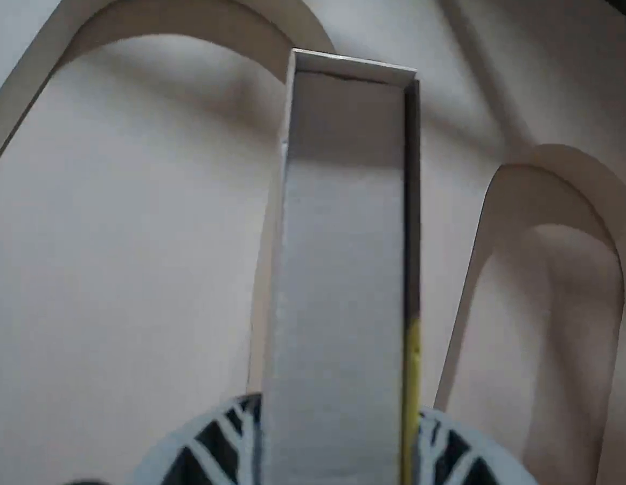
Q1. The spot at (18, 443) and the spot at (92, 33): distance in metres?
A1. 1.14 meters

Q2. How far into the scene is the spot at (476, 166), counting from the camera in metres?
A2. 1.58 meters

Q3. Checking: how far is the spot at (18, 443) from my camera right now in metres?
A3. 1.19 meters

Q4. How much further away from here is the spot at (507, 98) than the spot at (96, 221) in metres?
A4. 0.31 meters

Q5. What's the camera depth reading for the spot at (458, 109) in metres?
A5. 1.61 meters

